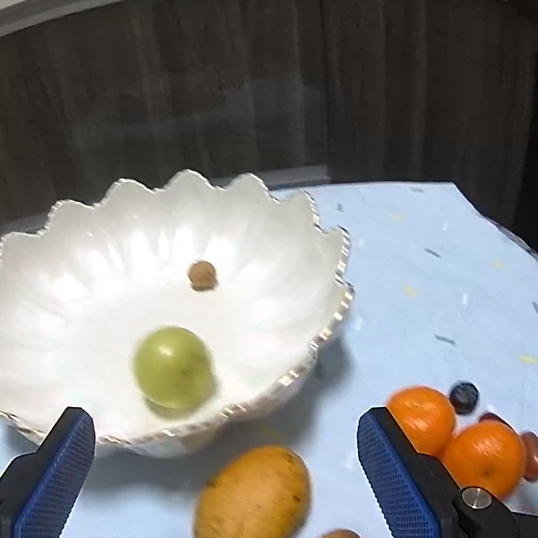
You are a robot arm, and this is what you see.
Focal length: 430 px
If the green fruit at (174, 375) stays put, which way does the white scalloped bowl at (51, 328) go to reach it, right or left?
right
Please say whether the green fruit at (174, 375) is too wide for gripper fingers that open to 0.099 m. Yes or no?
no
